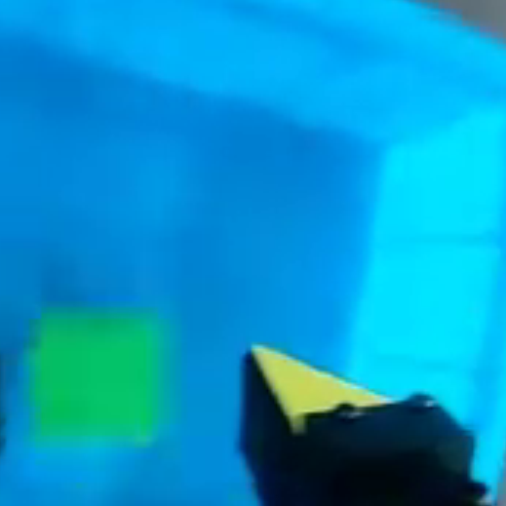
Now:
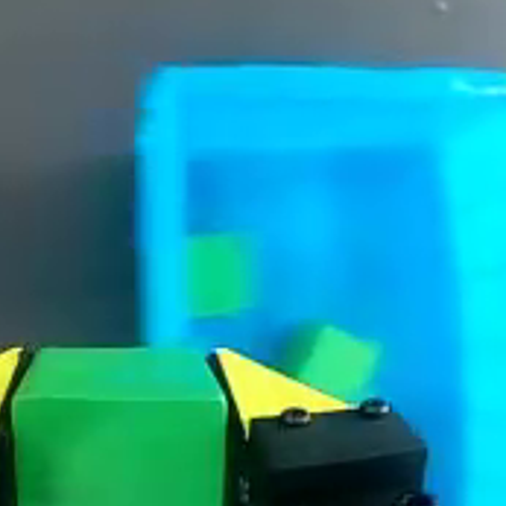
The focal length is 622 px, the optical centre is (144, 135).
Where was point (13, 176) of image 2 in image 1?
out of view
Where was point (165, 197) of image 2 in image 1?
out of view
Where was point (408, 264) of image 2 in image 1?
[285, 290]
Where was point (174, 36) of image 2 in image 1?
out of view
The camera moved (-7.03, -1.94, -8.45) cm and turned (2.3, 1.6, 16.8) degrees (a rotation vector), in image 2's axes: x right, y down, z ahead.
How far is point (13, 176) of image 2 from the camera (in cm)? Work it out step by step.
Match in image 1: out of view, so can't triangulate
Depth: about 25.7 cm
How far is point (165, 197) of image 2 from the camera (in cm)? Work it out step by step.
Match in image 1: out of view, so can't triangulate
Depth: about 19.0 cm
